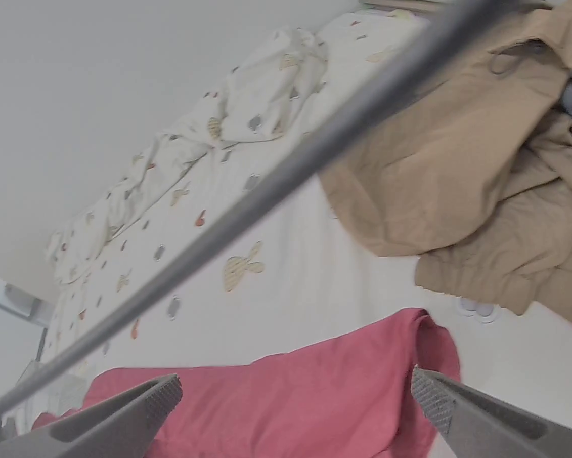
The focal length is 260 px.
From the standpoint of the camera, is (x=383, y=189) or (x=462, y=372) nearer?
(x=462, y=372)

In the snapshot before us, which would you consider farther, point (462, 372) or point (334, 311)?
point (334, 311)

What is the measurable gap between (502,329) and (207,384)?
0.362 metres

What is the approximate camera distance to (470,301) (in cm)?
21.2

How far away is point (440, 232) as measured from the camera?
24.2cm

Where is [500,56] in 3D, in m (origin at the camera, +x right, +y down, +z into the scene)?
(0.249, -0.210, 0.222)

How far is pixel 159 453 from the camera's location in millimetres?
296

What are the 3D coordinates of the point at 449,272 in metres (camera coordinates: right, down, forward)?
(0.160, 0.040, 0.226)

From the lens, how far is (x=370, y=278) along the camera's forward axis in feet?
0.986

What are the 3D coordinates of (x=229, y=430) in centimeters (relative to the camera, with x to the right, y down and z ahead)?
(-6.9, 23.7, 25.6)

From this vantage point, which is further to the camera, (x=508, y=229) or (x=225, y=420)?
(x=225, y=420)

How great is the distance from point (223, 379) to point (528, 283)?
0.365m

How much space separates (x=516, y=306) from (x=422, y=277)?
100 millimetres

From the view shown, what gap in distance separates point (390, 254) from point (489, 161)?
0.148 m

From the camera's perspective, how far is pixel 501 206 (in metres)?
0.190

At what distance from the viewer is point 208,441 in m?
0.263

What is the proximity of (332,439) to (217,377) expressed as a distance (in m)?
0.194

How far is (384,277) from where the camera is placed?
29.0 cm

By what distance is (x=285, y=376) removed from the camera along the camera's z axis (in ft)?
0.848

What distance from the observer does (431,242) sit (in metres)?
0.249

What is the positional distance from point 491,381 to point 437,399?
0.555 ft
